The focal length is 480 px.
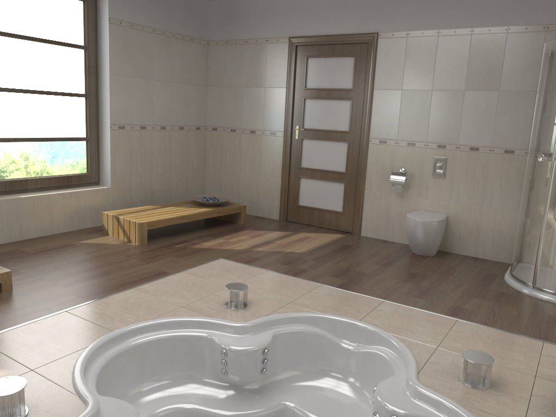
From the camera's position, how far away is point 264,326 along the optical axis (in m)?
2.94

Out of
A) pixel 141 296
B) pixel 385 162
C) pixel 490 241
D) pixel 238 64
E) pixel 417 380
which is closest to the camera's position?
pixel 417 380

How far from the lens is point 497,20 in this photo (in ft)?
14.1

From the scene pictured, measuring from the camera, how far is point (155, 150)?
18.5 feet

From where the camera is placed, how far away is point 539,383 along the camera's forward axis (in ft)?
7.92

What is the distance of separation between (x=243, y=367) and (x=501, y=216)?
301cm

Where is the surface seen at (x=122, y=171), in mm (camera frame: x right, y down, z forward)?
(-1705, -402, 5279)

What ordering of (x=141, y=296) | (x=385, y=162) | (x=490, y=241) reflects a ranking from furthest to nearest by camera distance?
(x=385, y=162) → (x=490, y=241) → (x=141, y=296)

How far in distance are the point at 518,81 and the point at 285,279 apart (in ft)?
8.97

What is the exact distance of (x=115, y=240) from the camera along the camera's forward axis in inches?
181

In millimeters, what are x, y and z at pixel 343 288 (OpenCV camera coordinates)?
(493, 599, 3627)

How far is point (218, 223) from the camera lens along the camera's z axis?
5.53 metres

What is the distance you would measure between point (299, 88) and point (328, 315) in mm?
3188

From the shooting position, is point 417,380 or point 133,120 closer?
point 417,380

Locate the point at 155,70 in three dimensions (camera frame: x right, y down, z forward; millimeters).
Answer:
(-1388, -1567, 5460)

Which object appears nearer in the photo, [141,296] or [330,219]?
[141,296]

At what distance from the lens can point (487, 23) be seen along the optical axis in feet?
14.3

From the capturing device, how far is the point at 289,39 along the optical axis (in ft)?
17.9

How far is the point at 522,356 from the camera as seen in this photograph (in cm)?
269

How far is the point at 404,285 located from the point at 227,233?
206cm

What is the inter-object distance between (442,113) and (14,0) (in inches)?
159

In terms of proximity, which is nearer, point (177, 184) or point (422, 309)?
point (422, 309)

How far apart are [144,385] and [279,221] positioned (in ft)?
10.7
